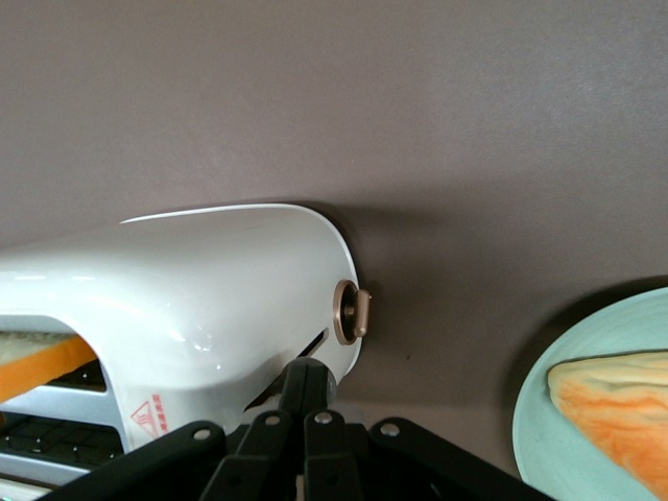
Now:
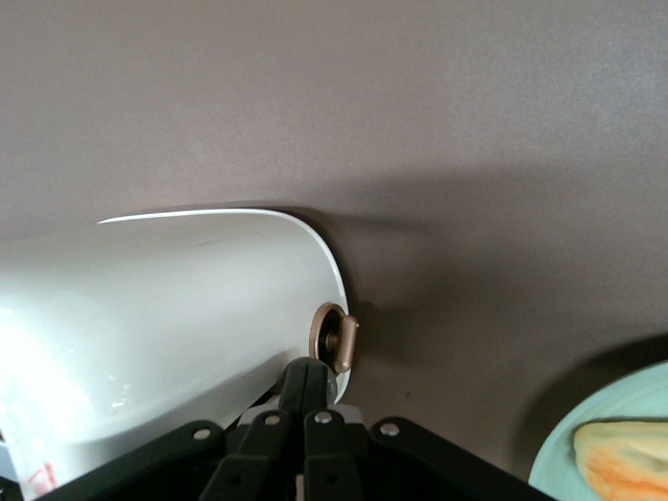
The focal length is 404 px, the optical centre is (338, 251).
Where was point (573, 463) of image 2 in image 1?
[548, 399]
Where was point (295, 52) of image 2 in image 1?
[301, 67]
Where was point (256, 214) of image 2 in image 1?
[270, 207]
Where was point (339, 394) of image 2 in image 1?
[351, 358]
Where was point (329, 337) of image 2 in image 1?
[346, 309]
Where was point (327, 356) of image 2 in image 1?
[346, 324]
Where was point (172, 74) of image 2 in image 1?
[187, 87]
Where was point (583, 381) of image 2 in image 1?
[553, 330]
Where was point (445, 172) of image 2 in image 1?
[432, 164]
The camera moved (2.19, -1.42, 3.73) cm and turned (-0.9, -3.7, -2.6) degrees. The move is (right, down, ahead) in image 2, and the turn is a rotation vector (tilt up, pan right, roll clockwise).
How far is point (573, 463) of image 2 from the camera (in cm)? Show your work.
In image 1: (548, 399)
Lens distortion: small
Corrected for the turn = (548, 399) rotated by (0.9, 3.7, 2.6) degrees = (574, 407)
Parallax in y = 407 − 463 = -56 px
Pixels from centre = 407 − 251 = 156 px
Depth = (focal length × move down − pixels from centre × move ahead) ÷ parallax = (404 × (-1.42) − 156 × 3.73) ÷ (-56) = (-573.68 − 581.88) ÷ (-56) = -1155.56 ÷ (-56) = 20.6 cm
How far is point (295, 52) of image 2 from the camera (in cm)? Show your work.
In image 1: (301, 67)
Lens distortion: small
Corrected for the turn = (301, 67) rotated by (0.9, 3.7, 2.6) degrees = (336, 59)
Parallax in x = 336 − 295 = 41 px
Pixels from centre = 336 − 338 = -2 px
Depth = (focal length × move right − pixels from centre × move ahead) ÷ parallax = (404 × 2.19 − (-2) × 3.73) ÷ 41 = (884.76 − (-7.46)) ÷ 41 = 892.22 ÷ 41 = 21.8 cm
